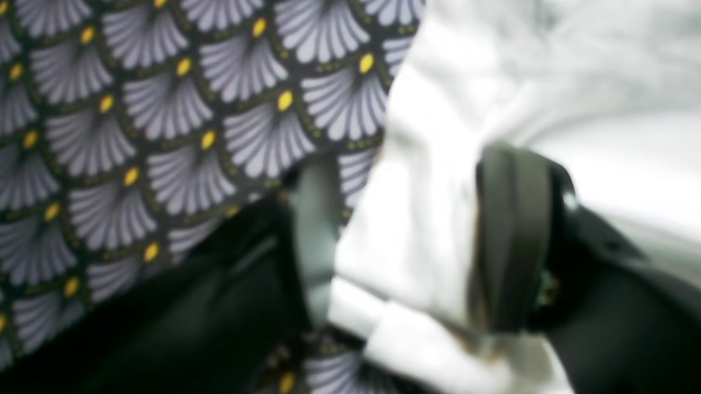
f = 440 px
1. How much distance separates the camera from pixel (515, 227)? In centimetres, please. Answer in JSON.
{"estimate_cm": 8.1}
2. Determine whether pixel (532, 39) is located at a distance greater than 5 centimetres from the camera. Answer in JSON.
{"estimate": true}
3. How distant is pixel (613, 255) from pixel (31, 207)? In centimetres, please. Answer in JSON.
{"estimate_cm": 18.0}
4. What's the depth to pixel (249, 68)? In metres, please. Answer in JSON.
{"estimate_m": 0.150}
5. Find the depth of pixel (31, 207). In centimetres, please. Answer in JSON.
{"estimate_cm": 16.5}
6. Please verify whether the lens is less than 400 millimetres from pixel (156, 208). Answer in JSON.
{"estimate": true}
